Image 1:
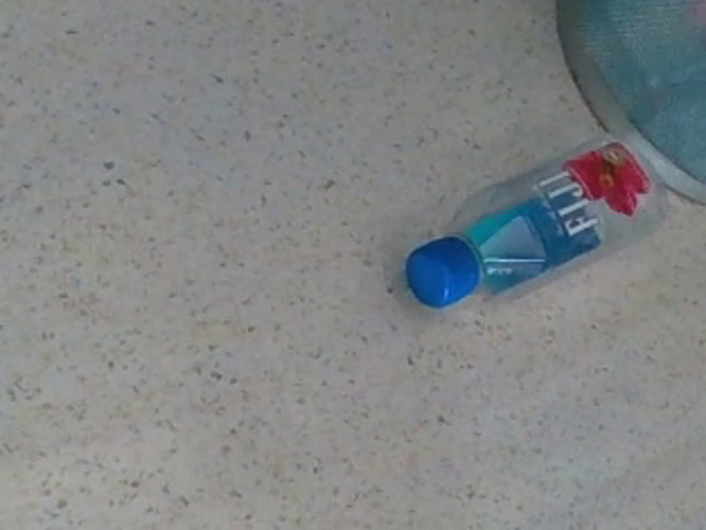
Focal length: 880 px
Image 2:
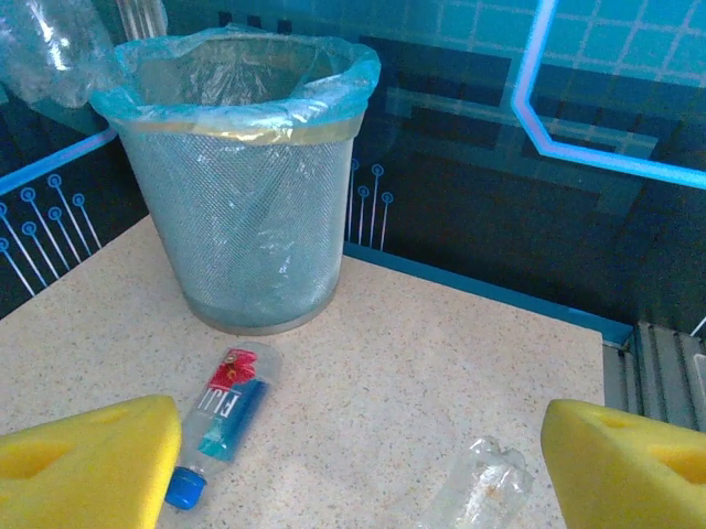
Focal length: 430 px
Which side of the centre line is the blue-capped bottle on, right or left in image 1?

right

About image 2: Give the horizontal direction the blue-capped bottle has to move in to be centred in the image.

right

